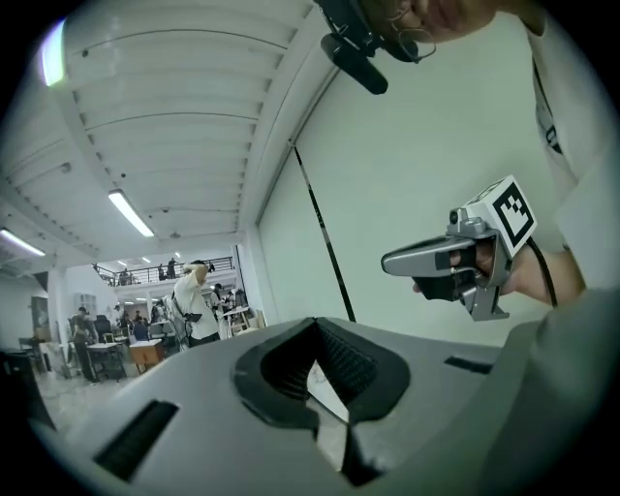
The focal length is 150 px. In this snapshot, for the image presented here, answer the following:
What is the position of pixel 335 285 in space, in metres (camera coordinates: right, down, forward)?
(0.173, 0.275, 1.025)

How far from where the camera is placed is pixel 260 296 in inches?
91.41

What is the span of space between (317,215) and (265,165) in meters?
0.971

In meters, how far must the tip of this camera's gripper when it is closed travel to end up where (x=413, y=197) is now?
0.677

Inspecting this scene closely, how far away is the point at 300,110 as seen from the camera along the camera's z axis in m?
0.991

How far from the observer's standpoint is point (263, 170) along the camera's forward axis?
1.550 metres

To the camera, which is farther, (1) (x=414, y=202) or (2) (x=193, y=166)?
(2) (x=193, y=166)

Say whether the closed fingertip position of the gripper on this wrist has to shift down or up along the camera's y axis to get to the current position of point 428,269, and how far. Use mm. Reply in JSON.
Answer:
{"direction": "up", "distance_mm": 30}

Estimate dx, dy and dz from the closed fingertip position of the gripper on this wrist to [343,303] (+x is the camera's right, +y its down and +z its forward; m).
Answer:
(0.214, 0.343, 0.863)

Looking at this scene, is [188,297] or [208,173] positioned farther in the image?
[208,173]

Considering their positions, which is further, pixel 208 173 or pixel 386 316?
pixel 208 173

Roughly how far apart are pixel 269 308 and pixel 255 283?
0.542 meters

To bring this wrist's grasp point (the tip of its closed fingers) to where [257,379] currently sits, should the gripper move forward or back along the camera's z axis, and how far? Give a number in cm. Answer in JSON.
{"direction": "back", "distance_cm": 6.8}

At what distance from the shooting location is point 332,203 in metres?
0.972

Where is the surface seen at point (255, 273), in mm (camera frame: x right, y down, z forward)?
(-972, 458, 2408)

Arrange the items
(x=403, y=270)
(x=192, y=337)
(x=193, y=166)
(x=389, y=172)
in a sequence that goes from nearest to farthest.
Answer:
(x=403, y=270) → (x=389, y=172) → (x=192, y=337) → (x=193, y=166)

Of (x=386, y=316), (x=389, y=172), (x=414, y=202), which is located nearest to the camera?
(x=414, y=202)

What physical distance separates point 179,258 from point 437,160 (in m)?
9.183

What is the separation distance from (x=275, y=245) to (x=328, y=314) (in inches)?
47.34

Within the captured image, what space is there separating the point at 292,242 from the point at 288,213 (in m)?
0.318

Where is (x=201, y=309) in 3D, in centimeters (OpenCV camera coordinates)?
(-106.6, 60.3, 115.1)

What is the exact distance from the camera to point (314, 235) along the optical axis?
1.178 meters

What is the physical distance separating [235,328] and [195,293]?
2654mm

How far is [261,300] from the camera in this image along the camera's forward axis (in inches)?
91.22

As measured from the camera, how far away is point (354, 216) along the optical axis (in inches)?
33.01

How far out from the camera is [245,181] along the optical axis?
193.1 centimetres

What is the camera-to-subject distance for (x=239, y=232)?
3355 mm
